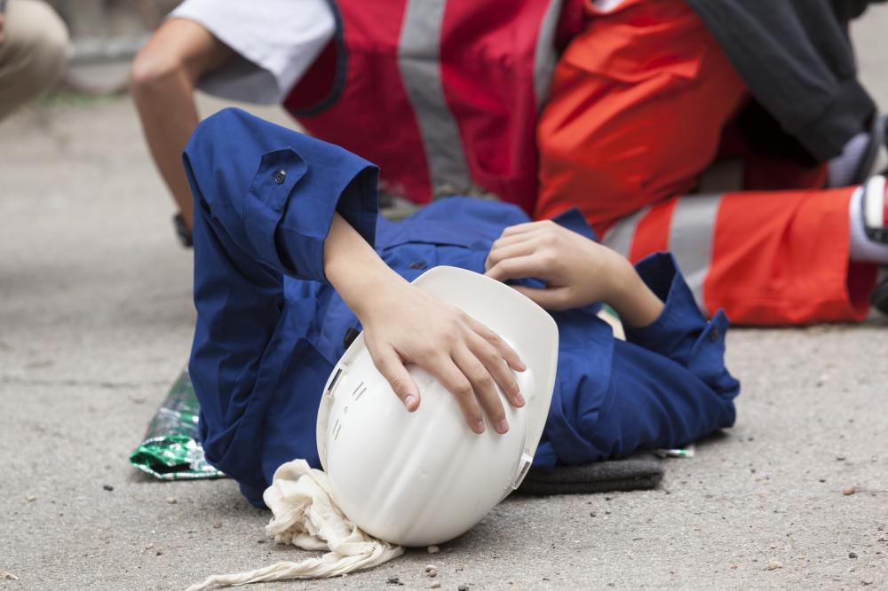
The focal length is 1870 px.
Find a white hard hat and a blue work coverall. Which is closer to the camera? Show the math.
White hard hat: at (434, 437), depth ≈ 170.7 cm
Blue work coverall: at (313, 322), depth ≈ 197.3 cm
Comparison: 170.7 < 197.3
Closer to the camera: white hard hat
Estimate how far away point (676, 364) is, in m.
2.07
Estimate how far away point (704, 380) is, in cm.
210.7
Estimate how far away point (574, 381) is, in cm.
197.1
